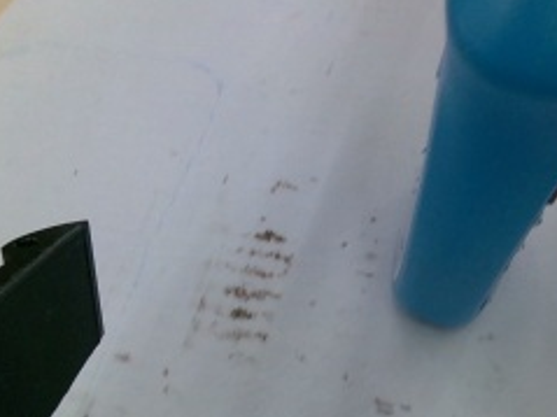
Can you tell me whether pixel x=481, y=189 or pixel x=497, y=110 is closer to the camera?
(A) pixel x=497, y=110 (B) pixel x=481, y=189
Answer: (A)
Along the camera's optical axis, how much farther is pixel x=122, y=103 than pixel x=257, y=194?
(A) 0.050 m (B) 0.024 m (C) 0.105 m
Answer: (A)
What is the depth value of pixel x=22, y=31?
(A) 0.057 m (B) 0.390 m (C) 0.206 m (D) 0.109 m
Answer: (B)
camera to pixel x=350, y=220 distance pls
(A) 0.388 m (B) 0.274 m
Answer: (B)
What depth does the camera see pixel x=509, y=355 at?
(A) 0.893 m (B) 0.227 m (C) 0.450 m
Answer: (B)
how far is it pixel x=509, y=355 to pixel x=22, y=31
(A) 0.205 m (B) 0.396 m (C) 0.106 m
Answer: (B)
